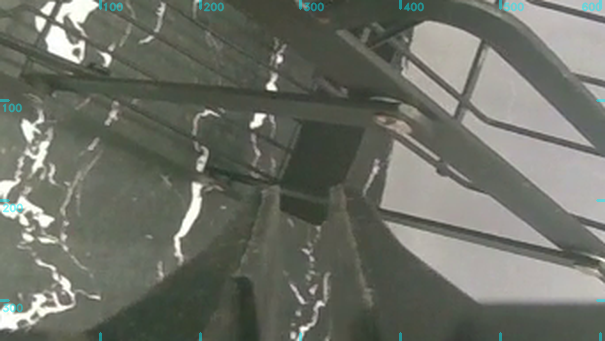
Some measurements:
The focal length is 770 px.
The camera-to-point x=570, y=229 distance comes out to 0.20 m.
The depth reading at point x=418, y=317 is 0.08 m.
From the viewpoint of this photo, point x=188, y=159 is 0.41 m away.
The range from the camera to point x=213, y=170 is 0.42 m.
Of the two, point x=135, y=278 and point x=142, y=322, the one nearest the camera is point x=142, y=322.
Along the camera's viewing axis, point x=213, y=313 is 0.08 m out.
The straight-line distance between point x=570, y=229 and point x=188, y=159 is 0.25 m.
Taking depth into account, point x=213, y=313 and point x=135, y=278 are 0.32 m apart.
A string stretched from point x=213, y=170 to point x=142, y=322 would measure 0.34 m.
